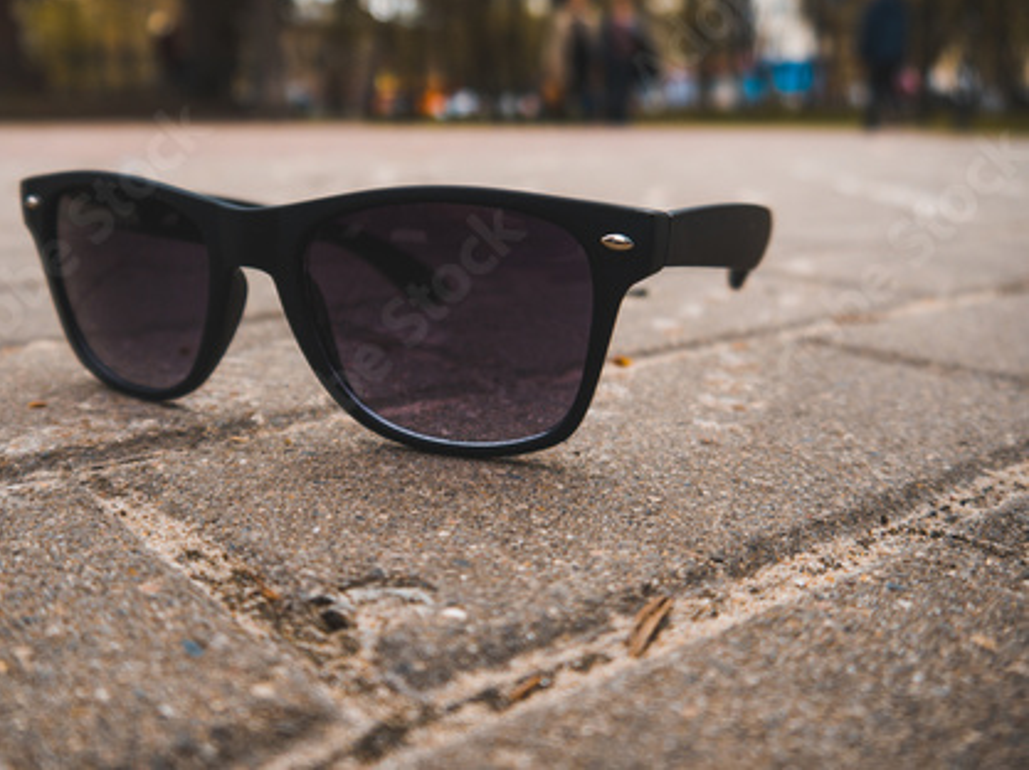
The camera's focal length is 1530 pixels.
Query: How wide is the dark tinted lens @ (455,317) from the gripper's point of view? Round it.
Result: 0.05 meters.
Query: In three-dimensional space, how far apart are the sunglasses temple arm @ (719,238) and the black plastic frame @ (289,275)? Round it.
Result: 0.09 meters.
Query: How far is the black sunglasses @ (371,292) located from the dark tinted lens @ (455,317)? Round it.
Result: 0.02 meters.
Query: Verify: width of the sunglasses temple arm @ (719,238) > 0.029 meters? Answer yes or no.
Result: No.
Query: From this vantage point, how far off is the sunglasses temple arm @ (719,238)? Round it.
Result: 0.30 meters.
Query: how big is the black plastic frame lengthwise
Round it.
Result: 0.14 meters.
